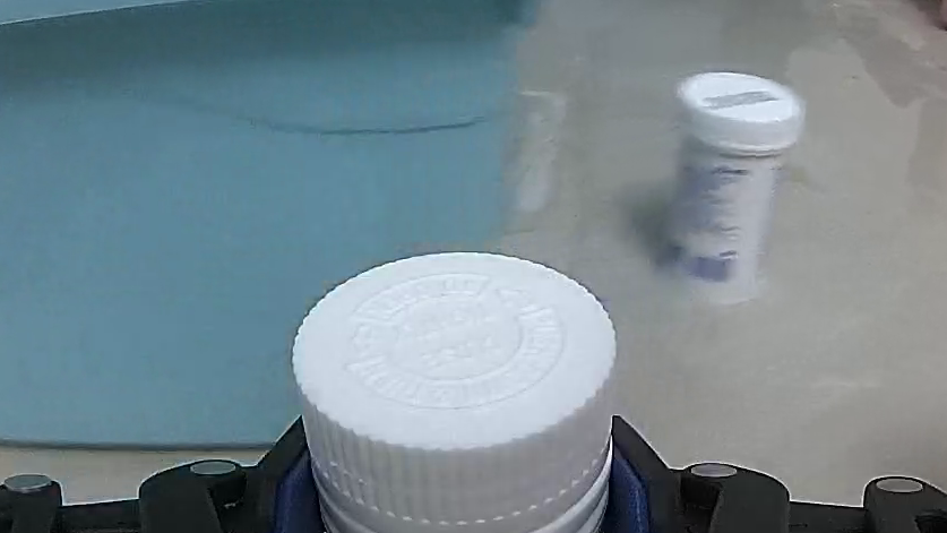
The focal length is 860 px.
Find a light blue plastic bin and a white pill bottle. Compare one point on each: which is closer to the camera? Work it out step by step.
Light blue plastic bin: at (41, 157), depth ≈ 20.5 cm
White pill bottle: at (449, 377), depth ≈ 10.4 cm
Depths: 10.4 < 20.5
Closer: white pill bottle
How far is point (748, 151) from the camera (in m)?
0.31
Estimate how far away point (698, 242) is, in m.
0.34
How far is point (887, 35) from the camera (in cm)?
66.2
